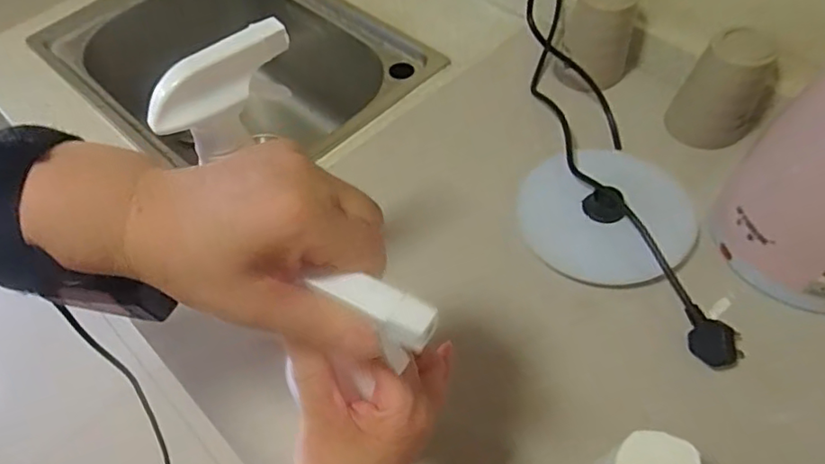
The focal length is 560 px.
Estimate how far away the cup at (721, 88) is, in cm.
54.7
